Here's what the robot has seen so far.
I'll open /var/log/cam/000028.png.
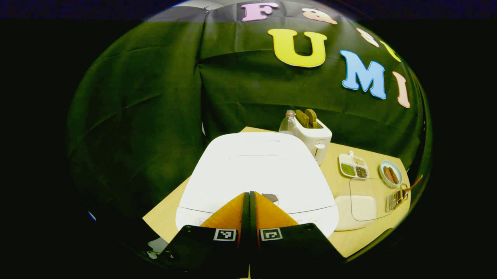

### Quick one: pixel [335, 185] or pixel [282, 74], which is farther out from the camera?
I think pixel [282, 74].

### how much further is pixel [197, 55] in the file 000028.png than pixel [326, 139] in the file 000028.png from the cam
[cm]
24 cm, approximately.

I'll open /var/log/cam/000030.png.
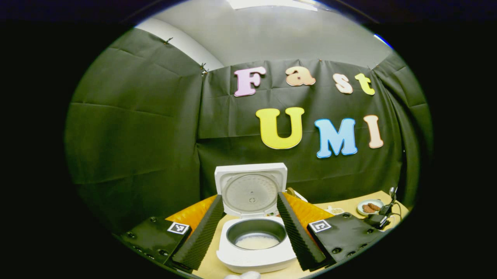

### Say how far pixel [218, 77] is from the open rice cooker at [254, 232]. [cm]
That's roughly 141 cm.

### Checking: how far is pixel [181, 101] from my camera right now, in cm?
The camera is 86 cm from pixel [181, 101].

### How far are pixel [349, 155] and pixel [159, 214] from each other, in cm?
Estimated: 144 cm.

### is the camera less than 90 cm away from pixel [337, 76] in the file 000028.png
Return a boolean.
True

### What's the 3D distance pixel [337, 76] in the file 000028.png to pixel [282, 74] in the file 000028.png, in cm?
roughly 34 cm

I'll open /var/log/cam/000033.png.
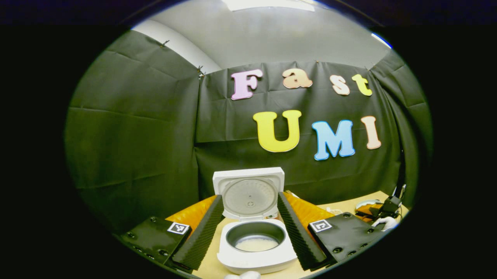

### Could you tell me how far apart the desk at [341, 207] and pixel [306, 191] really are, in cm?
Roughly 33 cm in a straight line.

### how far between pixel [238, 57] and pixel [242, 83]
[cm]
The distance is about 193 cm.

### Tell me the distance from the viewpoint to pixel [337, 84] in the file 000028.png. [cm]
The depth is 51 cm.

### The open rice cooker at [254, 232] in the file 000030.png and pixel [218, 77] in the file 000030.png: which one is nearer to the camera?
Going with the open rice cooker at [254, 232] in the file 000030.png.

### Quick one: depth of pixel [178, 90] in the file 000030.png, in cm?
It's roughly 82 cm from the lens.

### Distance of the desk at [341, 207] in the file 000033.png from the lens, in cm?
Around 51 cm.

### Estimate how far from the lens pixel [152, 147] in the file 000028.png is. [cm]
Pixel [152, 147] in the file 000028.png sits about 58 cm away.

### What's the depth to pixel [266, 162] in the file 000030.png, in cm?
88 cm, roughly.

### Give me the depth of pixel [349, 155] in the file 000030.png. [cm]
About 72 cm from the camera.

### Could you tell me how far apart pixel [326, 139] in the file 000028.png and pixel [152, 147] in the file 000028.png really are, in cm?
Approximately 88 cm.

